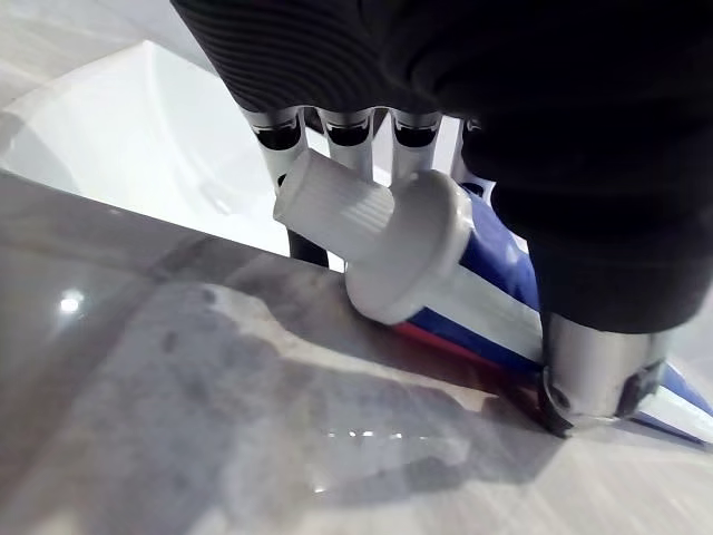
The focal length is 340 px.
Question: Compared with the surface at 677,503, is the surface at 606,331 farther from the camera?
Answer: no

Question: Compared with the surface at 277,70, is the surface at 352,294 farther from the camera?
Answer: yes

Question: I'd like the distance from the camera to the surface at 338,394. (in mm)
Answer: around 69 mm

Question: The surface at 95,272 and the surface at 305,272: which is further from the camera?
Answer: the surface at 305,272

